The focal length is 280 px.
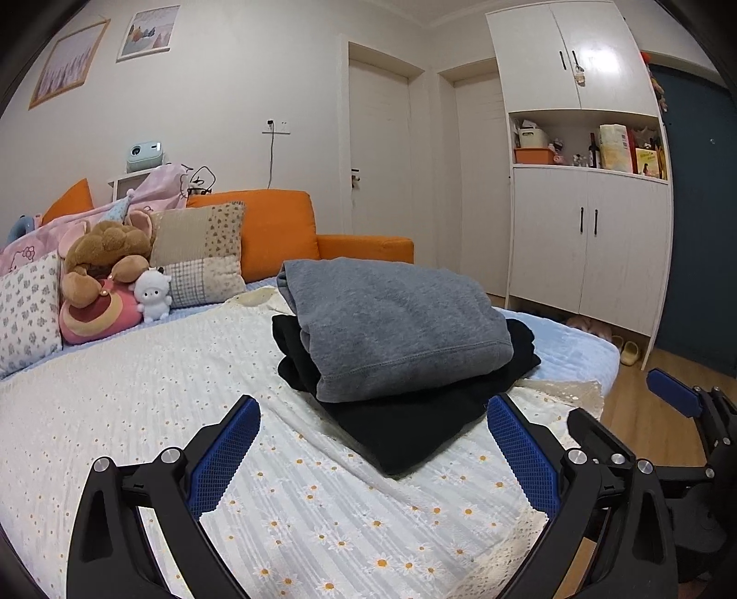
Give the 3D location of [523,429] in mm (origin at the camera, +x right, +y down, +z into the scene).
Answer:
(52, 38, 82)

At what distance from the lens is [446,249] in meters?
2.298

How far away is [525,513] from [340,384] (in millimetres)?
201

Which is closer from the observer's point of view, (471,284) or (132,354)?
(471,284)

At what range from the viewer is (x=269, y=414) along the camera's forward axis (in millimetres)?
302

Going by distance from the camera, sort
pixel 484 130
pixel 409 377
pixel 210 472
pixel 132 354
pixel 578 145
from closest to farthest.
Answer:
pixel 210 472, pixel 409 377, pixel 132 354, pixel 578 145, pixel 484 130

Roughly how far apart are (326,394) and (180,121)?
1.497 meters

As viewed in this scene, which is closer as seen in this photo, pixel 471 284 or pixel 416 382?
pixel 416 382

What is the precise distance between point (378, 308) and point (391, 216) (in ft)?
6.473

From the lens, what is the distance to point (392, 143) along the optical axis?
1.922m

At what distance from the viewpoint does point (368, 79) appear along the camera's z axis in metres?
1.614

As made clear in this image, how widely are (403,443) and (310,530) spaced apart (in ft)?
0.350

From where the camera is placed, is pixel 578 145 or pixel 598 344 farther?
pixel 578 145

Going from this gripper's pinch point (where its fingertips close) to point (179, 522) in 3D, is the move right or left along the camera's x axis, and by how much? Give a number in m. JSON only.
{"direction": "left", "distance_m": 0.044}

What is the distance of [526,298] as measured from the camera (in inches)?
60.66

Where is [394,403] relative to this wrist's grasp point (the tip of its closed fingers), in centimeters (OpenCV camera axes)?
(2.2, 4.7, 13.0)

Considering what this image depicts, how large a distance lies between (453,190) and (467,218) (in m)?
0.273

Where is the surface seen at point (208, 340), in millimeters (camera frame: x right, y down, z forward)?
(-318, 46, 489)

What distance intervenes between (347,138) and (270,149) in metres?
0.522

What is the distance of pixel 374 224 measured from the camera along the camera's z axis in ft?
6.531

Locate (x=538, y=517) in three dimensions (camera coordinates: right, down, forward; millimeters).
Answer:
(139, 167, 161)

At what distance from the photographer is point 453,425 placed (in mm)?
246

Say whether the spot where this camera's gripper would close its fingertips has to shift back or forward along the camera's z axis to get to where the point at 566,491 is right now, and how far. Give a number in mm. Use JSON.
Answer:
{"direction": "back", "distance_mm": 77}

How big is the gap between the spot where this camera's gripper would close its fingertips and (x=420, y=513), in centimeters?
13.1

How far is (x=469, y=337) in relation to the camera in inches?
10.56

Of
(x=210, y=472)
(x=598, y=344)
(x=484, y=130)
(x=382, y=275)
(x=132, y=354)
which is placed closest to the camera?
(x=210, y=472)

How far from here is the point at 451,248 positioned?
2327 millimetres
